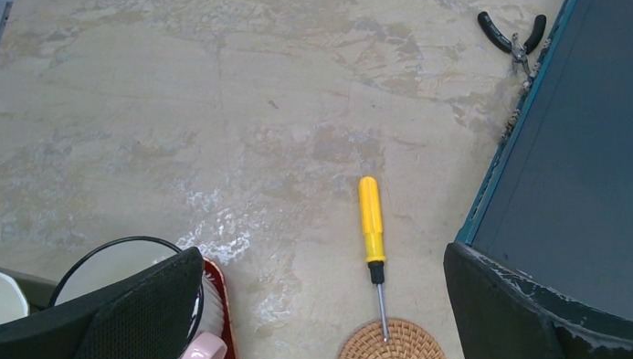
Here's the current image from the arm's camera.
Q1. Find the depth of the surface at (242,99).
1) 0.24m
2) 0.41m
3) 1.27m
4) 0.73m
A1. 2) 0.41m

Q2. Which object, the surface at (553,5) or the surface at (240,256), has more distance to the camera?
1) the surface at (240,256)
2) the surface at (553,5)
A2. 2) the surface at (553,5)

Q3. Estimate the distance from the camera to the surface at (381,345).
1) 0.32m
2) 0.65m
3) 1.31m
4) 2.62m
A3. 1) 0.32m

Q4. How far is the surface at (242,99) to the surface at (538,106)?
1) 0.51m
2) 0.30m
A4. 2) 0.30m

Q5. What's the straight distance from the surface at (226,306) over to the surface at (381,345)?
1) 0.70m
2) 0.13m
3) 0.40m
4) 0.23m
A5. 2) 0.13m

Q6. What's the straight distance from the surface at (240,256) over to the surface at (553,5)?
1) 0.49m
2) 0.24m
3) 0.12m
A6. 1) 0.49m

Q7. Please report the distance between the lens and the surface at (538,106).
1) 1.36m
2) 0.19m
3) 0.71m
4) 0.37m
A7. 4) 0.37m

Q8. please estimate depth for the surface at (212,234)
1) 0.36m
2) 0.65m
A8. 1) 0.36m

